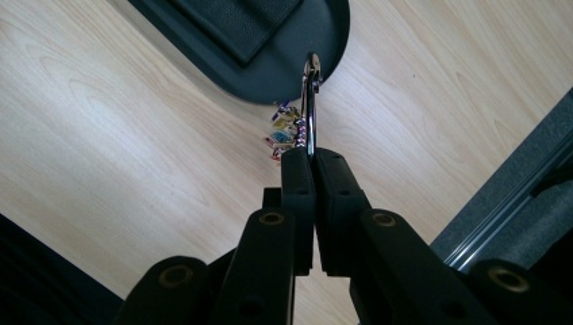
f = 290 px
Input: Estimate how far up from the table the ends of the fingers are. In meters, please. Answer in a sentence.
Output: The drop is 0.200 meters.
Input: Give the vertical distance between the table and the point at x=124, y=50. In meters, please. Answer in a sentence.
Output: Its height is 0.000 meters.
